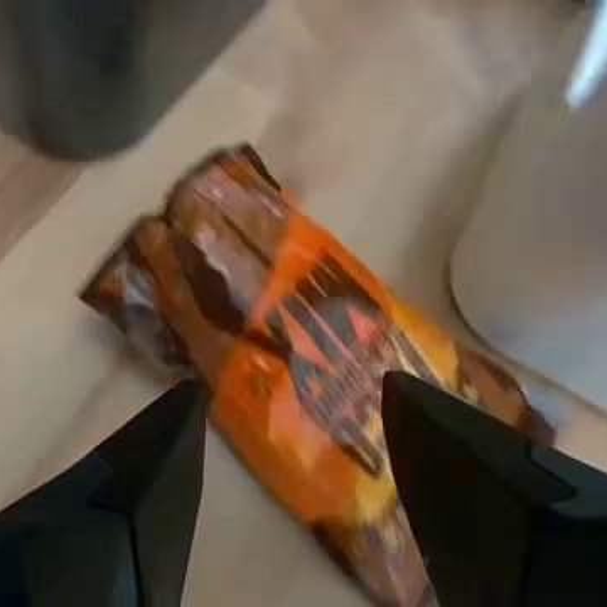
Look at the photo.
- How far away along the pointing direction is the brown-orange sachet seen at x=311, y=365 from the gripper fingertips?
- ~2.4 cm.
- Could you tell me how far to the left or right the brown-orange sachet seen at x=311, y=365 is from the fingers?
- Right: 0.8 cm.
